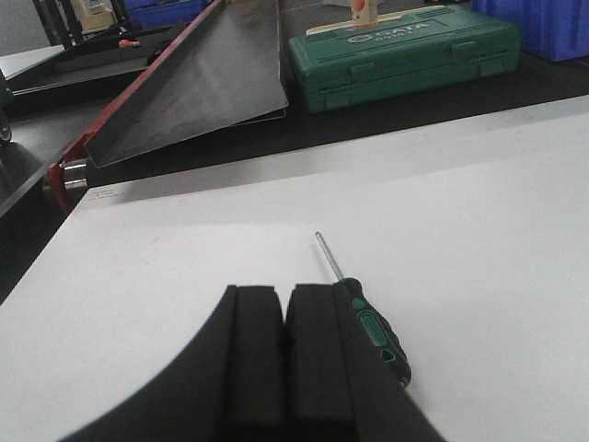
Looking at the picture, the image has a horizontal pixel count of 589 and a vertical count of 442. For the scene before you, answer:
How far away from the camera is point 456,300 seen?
383 millimetres

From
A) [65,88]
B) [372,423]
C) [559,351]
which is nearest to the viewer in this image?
[372,423]

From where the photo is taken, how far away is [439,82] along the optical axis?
0.723m

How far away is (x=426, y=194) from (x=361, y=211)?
3.14 inches

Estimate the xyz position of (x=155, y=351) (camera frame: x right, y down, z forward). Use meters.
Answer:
(-0.112, 0.132, 0.398)

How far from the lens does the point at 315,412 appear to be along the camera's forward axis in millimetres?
71

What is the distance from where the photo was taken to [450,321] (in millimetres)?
364

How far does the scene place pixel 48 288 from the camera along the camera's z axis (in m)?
0.512

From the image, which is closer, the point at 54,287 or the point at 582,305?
the point at 582,305

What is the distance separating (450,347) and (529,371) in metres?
0.053

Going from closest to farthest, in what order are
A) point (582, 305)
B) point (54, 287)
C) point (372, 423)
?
point (372, 423) → point (582, 305) → point (54, 287)

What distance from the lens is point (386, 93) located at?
2.377 feet

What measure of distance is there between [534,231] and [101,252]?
48.0cm

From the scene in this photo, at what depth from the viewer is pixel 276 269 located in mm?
466

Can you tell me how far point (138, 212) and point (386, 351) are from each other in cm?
43.2

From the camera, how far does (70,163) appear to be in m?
0.781

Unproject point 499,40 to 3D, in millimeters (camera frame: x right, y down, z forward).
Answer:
(327, -245, 698)

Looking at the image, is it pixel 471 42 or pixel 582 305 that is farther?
pixel 471 42

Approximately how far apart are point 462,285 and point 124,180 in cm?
55.0

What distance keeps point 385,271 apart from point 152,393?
0.377 metres

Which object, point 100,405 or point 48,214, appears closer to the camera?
point 100,405

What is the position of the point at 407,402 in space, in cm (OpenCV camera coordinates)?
(2.0, 3.3, 7.4)

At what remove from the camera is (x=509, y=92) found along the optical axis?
711 millimetres
